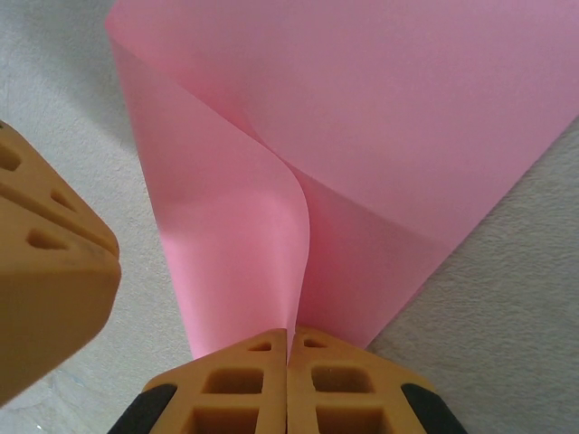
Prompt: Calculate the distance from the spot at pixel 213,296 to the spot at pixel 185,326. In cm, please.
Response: 1.8

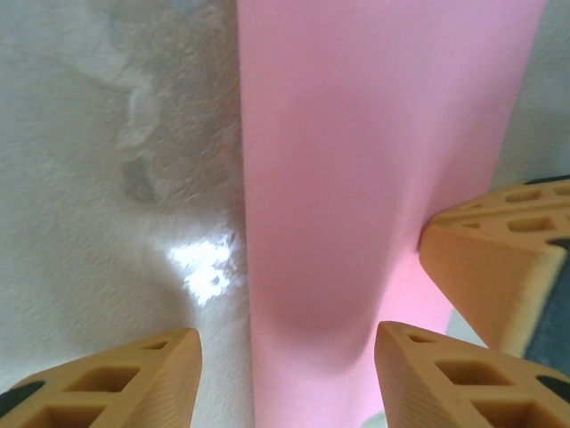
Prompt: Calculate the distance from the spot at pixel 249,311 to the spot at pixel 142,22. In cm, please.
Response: 7.8

